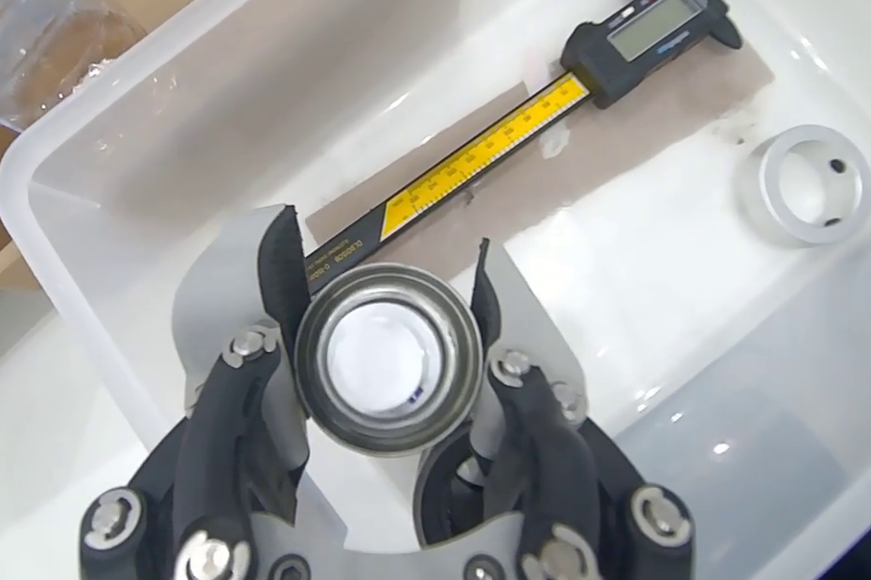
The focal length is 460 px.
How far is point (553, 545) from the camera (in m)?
0.061
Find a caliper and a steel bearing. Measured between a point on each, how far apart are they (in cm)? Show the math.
Caliper: pixel (495, 135), depth ~ 19.7 cm
Steel bearing: pixel (398, 429), depth ~ 10.3 cm
Offset across the image ~ 10.0 cm
Depth offset = 19.7 - 10.3 = 9.4 cm
Total distance = sqrt(offset across the image**2 + depth offset**2) = sqrt(10.0**2 + 9.4**2) = 13.7 cm
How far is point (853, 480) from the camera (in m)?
0.096
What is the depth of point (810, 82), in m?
0.200
